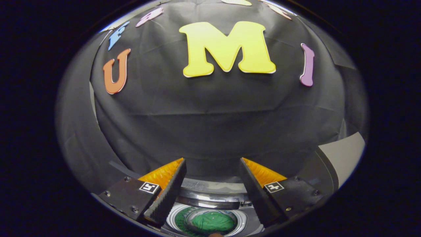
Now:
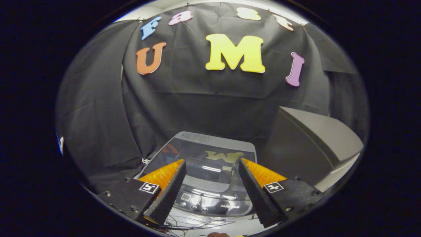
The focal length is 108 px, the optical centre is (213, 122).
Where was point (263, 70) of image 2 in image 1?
[273, 69]
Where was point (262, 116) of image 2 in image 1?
[273, 132]
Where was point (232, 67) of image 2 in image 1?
[225, 69]
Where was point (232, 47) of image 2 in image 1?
[221, 37]
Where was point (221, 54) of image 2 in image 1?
[206, 49]
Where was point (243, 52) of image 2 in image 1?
[239, 43]
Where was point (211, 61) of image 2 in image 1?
[191, 63]
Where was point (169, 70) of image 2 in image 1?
[139, 85]
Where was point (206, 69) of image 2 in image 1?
[185, 76]
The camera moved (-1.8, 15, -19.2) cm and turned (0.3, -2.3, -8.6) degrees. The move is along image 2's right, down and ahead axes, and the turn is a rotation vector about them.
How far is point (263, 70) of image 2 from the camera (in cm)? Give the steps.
Same point in image 1: (273, 69)
Lens distortion: too large to triangulate
Depth ≈ 51.1 cm
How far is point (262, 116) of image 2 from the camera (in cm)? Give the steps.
Same point in image 1: (273, 132)
Lens distortion: too large to triangulate
Depth ≈ 64.7 cm
